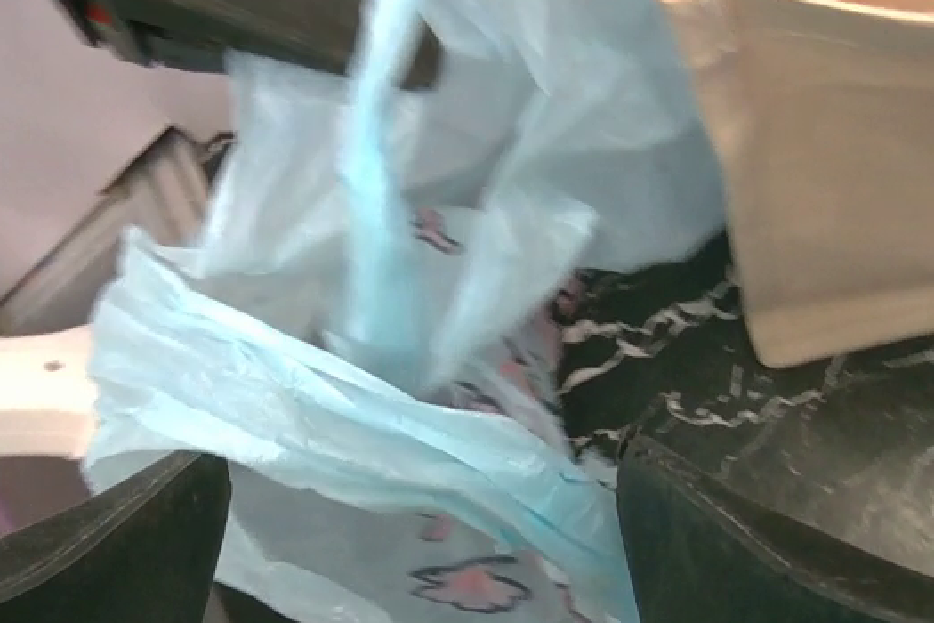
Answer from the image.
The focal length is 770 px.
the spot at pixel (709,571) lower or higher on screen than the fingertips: Lower.
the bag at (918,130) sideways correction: Right by 15.1 cm.
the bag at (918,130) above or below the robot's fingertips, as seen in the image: Above.
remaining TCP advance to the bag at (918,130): 11.6 cm.
